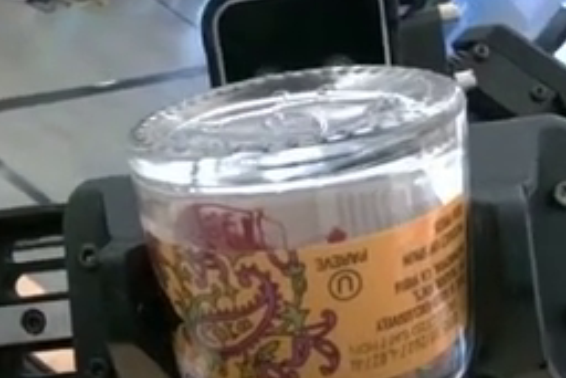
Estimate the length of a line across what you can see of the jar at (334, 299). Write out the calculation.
Physical size ≈ 3.6 cm
Endpoints: (174, 306), (465, 295)
Size in pixels = √((465 - 174)² + (306 - 295)²) = 291 px
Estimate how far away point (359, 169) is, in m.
0.077
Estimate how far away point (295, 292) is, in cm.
8.1
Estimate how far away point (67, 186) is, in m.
2.646
